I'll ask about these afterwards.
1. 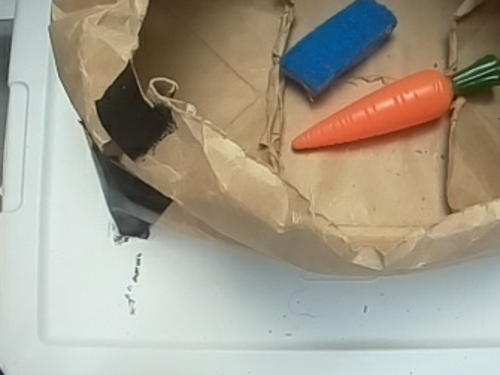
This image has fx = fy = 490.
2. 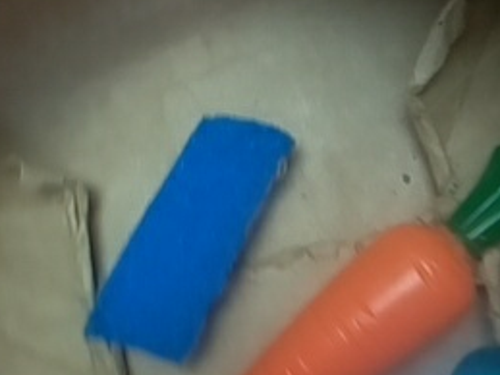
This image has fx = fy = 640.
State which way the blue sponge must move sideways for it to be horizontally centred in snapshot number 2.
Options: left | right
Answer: right
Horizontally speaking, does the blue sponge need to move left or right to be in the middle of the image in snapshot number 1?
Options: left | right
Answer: left
